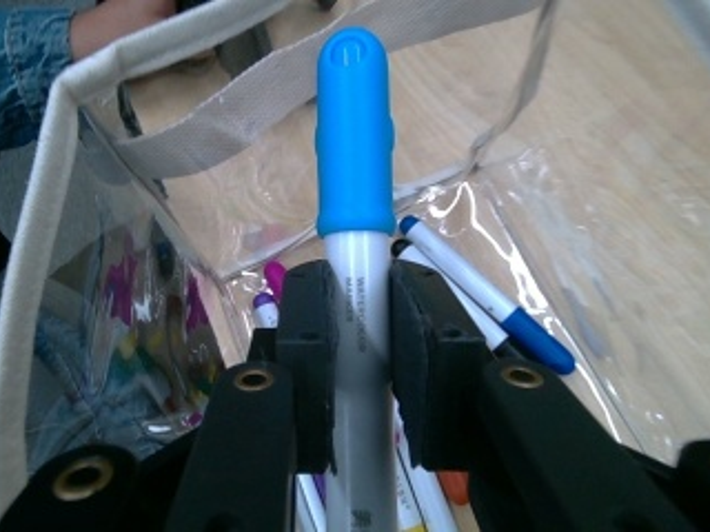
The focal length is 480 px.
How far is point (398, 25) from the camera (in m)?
0.201
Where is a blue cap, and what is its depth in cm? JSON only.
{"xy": [356, 134], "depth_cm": 11.1}
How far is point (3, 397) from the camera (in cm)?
10.1
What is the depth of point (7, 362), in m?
0.103
